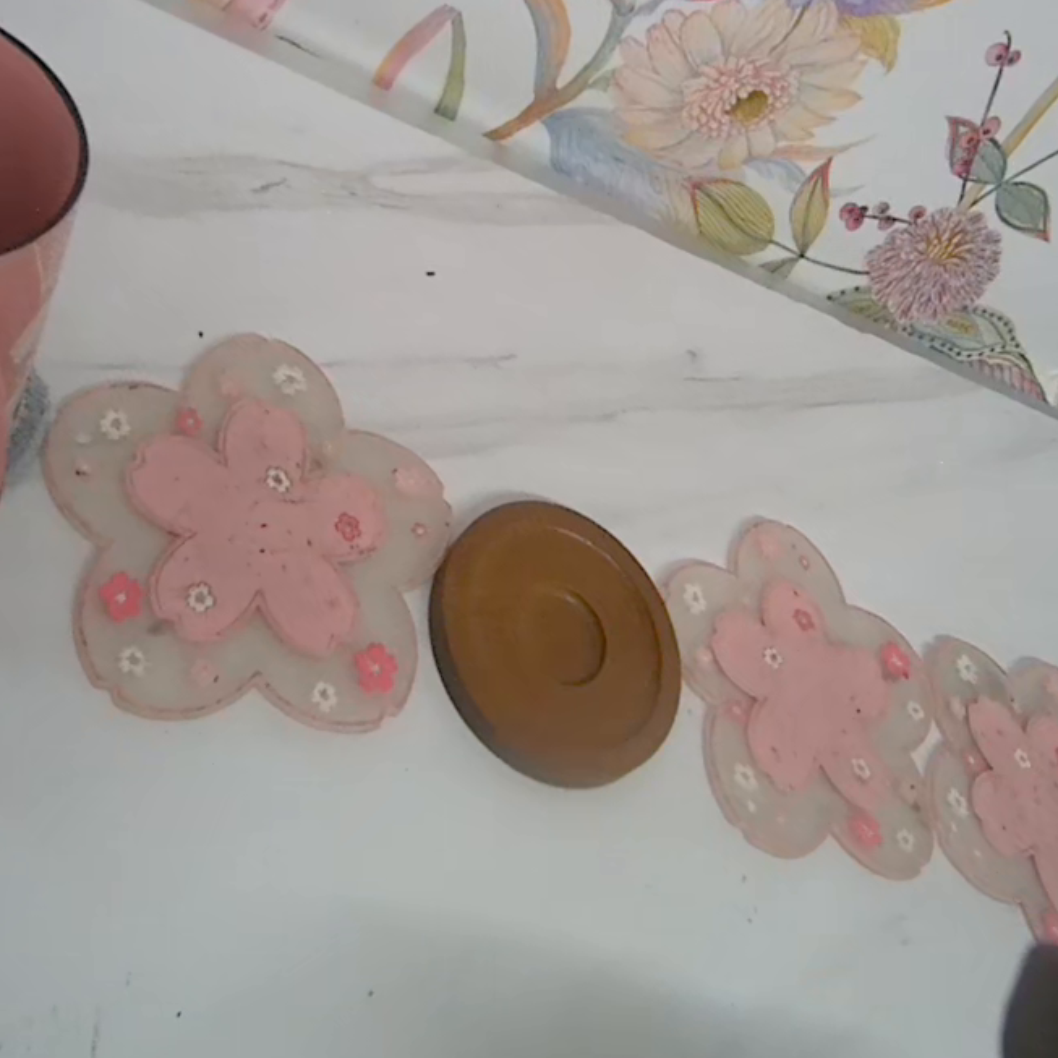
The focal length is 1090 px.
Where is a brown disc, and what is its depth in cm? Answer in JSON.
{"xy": [554, 647], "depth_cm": 43.2}
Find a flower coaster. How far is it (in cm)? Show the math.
Location: (263, 525)
Endpoints: (67, 516), (448, 543)
Span in the image = √((448 − 67)² + (543 − 516)²) = 382 px
Actual span ≈ 14.3 cm
Depth = focal length × actual span / span in the image = 1090 × 14.3 / 382 = 40.8 cm
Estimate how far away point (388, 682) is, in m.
0.39
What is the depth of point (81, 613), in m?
0.35
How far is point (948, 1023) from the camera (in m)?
0.43
